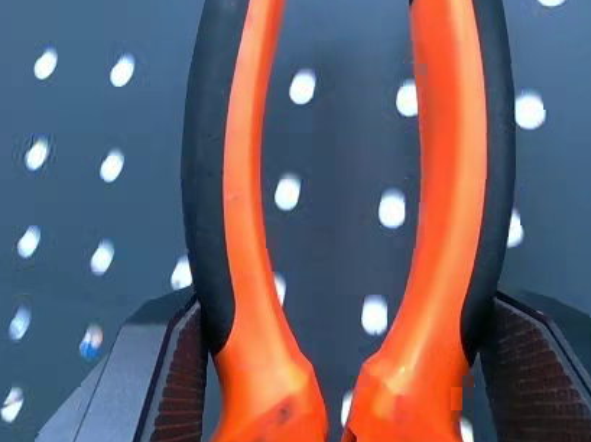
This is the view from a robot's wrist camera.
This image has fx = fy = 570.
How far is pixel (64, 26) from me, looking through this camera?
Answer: around 15.5 centimetres
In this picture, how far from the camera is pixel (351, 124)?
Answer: around 13.9 centimetres
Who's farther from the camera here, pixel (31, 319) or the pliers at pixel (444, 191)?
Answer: pixel (31, 319)
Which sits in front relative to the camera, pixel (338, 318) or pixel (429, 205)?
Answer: pixel (429, 205)
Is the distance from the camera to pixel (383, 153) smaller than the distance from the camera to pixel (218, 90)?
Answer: no
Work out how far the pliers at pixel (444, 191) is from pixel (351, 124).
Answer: around 5.7 centimetres
